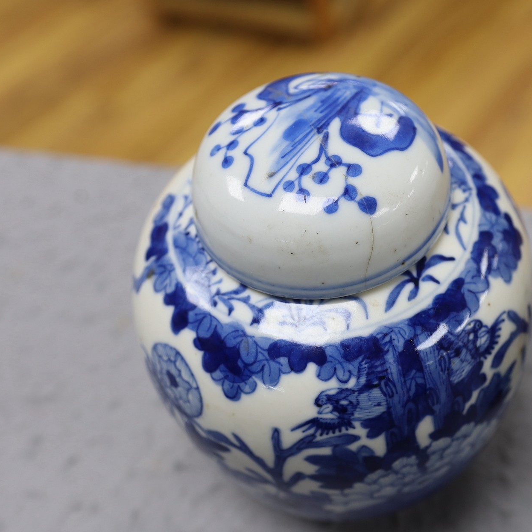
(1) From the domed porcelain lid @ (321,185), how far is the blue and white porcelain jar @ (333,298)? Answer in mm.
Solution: About 41 millimeters
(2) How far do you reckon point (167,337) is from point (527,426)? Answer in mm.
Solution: About 190 millimeters
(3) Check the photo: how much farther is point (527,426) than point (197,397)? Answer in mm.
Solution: About 113 millimeters
